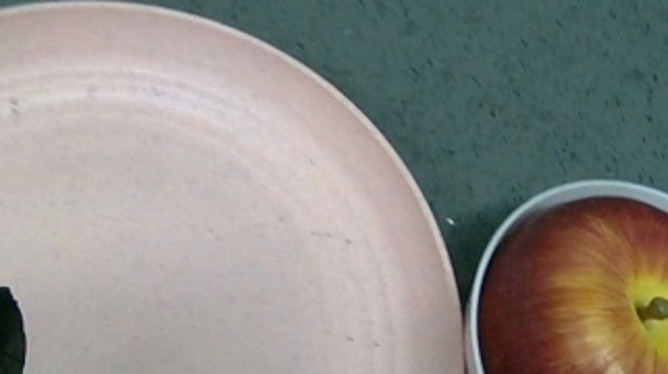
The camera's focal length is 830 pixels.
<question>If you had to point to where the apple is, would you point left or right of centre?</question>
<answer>right</answer>
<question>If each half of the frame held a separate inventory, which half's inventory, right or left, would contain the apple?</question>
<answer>right</answer>
